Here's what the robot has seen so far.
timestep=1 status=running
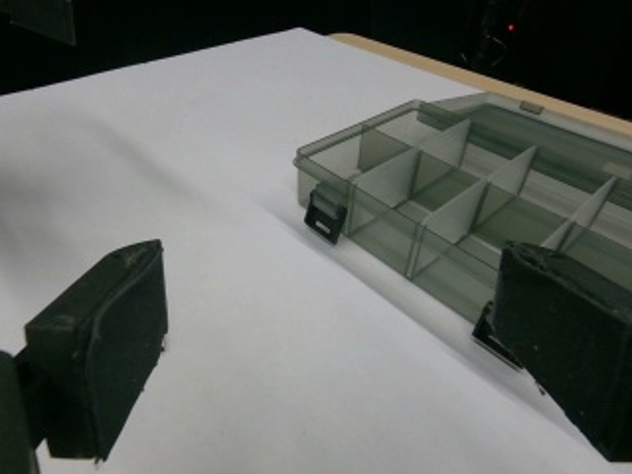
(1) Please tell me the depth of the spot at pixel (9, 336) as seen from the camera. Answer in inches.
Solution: 8.0 inches.
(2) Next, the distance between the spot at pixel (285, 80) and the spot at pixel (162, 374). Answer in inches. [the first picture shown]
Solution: 14.3 inches.
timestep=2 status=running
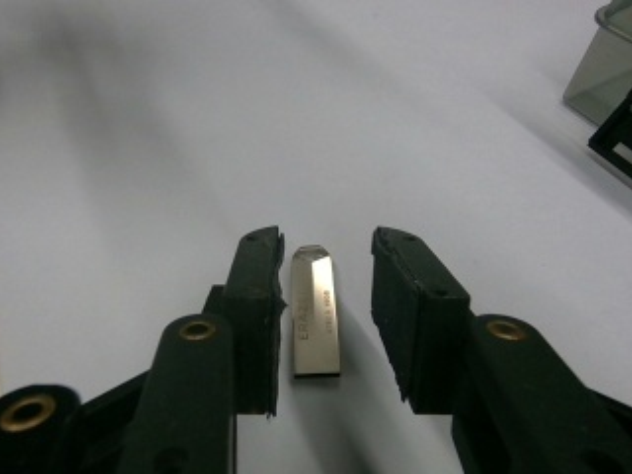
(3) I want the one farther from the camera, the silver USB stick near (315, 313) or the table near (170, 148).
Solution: The table.
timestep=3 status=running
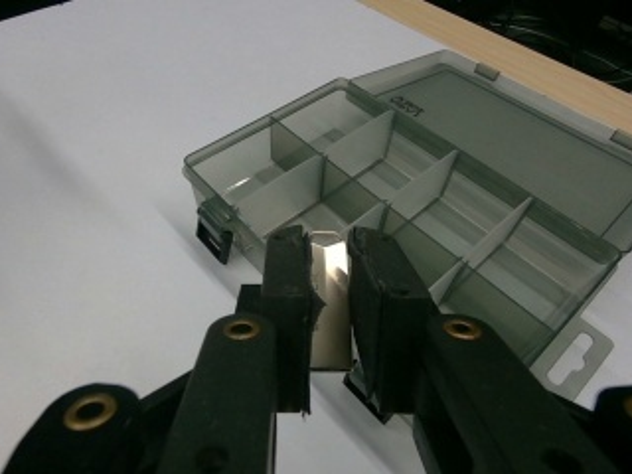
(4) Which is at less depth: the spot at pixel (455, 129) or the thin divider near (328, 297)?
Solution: The thin divider near (328, 297).
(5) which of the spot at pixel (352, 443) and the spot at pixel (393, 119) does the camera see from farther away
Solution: The spot at pixel (393, 119).
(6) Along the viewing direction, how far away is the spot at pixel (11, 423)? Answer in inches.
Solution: 7.4 inches.
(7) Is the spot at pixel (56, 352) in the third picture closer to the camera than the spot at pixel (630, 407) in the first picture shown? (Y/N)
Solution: N.
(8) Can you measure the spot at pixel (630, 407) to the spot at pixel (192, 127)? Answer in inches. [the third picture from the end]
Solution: 14.5 inches.
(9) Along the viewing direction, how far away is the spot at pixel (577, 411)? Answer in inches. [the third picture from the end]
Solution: 2.9 inches.
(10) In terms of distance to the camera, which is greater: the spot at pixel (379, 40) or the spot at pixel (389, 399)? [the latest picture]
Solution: The spot at pixel (379, 40).
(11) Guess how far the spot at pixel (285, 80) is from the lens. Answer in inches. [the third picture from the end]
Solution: 18.4 inches.
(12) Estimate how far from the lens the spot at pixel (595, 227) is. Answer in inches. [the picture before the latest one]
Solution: 5.4 inches.
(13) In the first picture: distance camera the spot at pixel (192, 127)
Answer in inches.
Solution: 14.8 inches.
